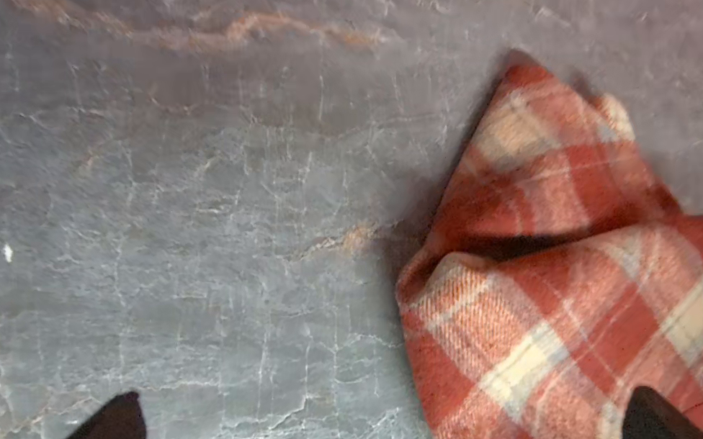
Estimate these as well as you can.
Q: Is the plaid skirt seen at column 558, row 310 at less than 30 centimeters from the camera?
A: Yes
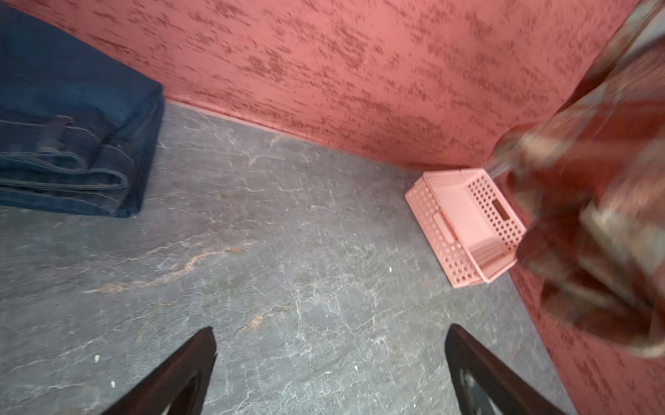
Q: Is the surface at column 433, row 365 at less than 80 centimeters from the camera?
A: Yes
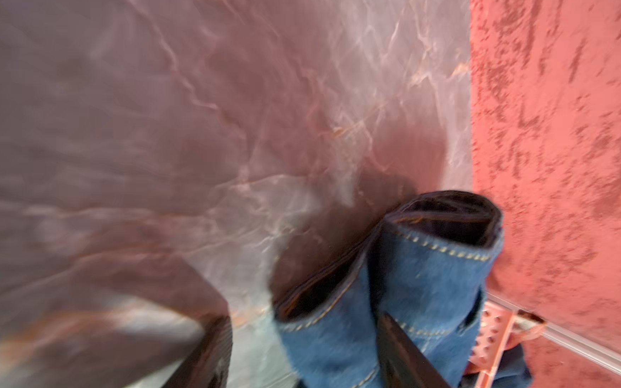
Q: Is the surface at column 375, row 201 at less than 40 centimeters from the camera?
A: Yes
